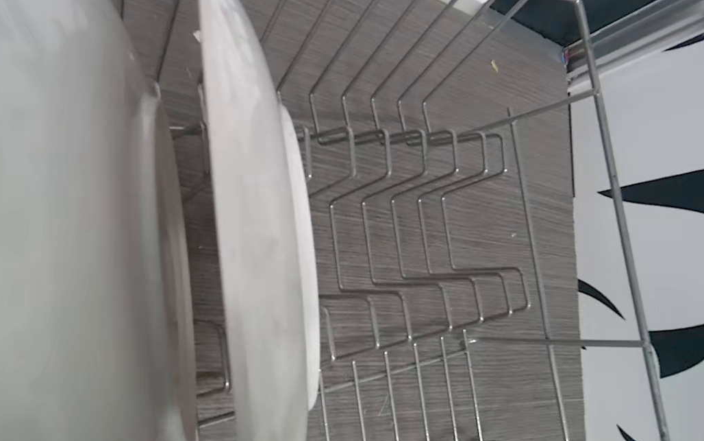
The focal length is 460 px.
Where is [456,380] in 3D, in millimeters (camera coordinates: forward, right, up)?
(365, 78, -118)

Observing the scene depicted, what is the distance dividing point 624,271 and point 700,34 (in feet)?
0.74

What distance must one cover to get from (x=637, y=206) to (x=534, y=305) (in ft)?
0.57

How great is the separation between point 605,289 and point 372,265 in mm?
326

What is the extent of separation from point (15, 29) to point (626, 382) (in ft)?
1.86

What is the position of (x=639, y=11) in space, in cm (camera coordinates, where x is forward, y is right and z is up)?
(51.4, 28.8, 19.7)

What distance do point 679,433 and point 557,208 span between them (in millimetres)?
220

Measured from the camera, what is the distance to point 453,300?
14.85 inches

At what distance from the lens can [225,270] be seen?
81 millimetres

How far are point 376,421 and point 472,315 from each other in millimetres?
121

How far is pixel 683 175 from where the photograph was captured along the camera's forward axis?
0.49 metres

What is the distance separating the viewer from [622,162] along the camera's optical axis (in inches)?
21.06

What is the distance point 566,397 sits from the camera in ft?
1.45

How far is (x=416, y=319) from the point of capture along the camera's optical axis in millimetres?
351

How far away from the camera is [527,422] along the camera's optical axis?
0.41 meters

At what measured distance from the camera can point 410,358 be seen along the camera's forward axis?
343mm

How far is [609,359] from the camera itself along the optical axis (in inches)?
20.13

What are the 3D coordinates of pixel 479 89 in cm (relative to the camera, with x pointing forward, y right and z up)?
(44.1, 11.2, 11.0)
